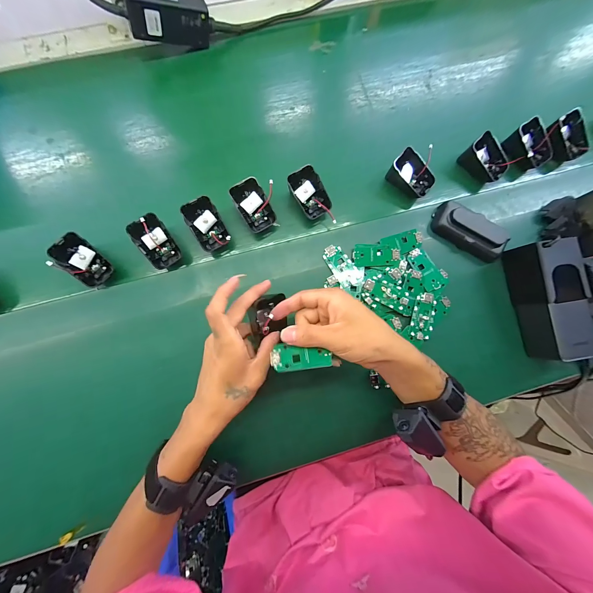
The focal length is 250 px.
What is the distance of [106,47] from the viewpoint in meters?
0.425

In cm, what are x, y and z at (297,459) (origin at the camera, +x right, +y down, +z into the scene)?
(0.1, 21.0, 32.8)

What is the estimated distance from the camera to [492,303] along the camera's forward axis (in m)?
0.379

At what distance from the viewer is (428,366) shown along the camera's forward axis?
265 millimetres

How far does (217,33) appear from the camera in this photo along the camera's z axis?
0.439 m

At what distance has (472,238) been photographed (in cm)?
36.2

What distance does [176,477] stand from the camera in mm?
258

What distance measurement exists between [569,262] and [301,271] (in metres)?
0.348

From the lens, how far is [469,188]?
42.2 centimetres

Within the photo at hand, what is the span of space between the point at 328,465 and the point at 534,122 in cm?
61.3

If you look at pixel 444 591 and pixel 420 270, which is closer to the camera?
pixel 444 591

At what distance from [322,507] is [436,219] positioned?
44.3 cm

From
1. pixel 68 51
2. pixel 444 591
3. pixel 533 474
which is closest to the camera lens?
pixel 444 591

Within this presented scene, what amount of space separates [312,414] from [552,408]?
0.685m

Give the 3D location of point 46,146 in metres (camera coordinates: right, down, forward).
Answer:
(-0.386, -0.232, 0.392)

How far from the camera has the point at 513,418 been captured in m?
1.103

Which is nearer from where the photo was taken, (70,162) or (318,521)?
(318,521)

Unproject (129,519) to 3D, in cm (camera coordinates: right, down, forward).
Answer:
(-17.0, 22.6, 25.8)

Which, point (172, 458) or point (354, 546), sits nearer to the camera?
point (172, 458)

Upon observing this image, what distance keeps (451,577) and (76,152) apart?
2.330ft

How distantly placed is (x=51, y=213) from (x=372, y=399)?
562 mm

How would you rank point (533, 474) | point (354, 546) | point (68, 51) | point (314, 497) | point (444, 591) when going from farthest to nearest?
1. point (68, 51)
2. point (314, 497)
3. point (354, 546)
4. point (533, 474)
5. point (444, 591)

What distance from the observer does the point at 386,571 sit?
278 mm
